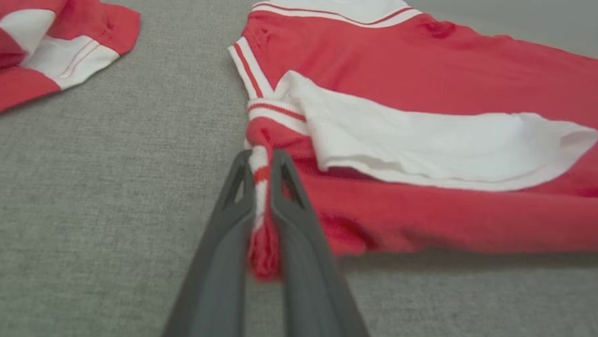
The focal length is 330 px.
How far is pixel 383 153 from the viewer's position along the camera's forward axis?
6.02 inches

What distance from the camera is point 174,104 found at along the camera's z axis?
0.569ft

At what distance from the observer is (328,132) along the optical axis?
0.146 meters

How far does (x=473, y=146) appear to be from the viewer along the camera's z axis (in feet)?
0.577

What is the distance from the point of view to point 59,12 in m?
0.188

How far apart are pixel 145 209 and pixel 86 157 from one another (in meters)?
0.041

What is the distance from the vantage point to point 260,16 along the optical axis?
0.786 ft

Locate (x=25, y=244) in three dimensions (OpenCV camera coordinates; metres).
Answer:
(-0.105, 0.030, 0.116)

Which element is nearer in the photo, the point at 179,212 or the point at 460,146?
the point at 179,212

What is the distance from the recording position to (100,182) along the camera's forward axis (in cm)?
13.7

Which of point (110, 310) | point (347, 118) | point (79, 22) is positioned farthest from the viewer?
point (79, 22)

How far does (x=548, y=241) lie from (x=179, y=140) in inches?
6.85

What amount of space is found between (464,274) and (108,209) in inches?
6.08

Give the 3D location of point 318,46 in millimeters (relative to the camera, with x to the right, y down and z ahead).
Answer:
(14, -87, 227)

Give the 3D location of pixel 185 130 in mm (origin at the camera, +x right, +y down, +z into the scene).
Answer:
(-59, -20, 164)

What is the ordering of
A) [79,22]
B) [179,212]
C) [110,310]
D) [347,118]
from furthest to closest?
[79,22]
[347,118]
[179,212]
[110,310]

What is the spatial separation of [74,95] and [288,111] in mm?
118

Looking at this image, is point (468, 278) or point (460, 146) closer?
point (468, 278)

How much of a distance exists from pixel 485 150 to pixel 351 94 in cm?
7.7

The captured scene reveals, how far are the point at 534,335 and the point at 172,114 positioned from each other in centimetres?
19.1

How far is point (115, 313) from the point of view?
0.112 metres

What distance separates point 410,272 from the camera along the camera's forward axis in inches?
5.68
